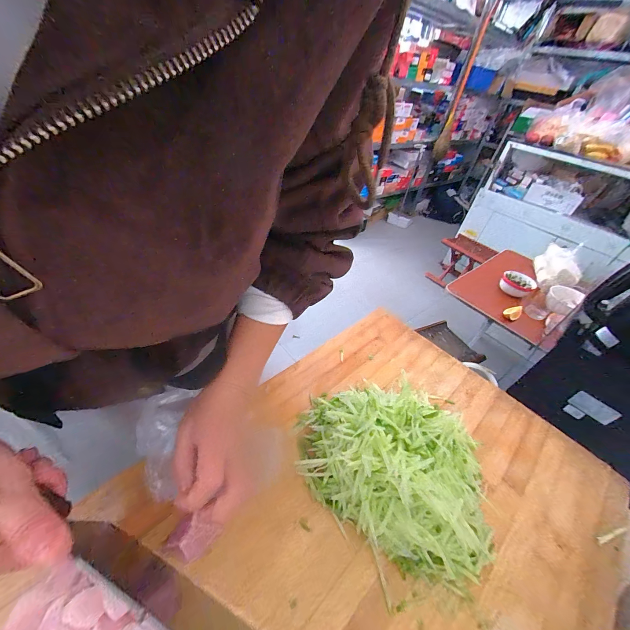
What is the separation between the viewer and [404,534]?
223 millimetres

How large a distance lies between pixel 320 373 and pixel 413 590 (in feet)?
0.723

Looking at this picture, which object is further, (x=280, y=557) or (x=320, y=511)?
(x=320, y=511)

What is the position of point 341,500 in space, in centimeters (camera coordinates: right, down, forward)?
(2.4, 16.7, 24.8)

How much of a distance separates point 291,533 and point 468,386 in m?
0.286

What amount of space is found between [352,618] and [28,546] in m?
0.221

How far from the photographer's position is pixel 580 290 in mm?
1016

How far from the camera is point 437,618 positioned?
0.213 metres

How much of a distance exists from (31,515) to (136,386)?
121 millimetres

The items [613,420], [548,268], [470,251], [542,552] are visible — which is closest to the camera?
[542,552]

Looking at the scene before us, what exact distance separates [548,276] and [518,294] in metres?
0.232

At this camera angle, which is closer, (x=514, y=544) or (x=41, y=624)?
(x=41, y=624)

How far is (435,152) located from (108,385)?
285.5cm

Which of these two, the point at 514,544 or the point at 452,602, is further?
the point at 514,544

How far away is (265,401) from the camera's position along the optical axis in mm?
331

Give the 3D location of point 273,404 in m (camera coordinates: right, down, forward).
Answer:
(-0.050, 0.107, 0.331)

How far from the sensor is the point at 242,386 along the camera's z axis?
28.0 centimetres

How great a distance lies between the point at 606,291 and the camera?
2.016 feet

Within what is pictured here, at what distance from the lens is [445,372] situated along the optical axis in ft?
1.295

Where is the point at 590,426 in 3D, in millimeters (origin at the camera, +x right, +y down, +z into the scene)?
(560, 227, 559)

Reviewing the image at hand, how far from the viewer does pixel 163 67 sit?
8.6cm

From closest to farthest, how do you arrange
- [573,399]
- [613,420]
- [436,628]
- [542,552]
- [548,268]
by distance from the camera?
[436,628] → [542,552] → [613,420] → [573,399] → [548,268]

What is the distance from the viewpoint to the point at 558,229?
1.492 meters
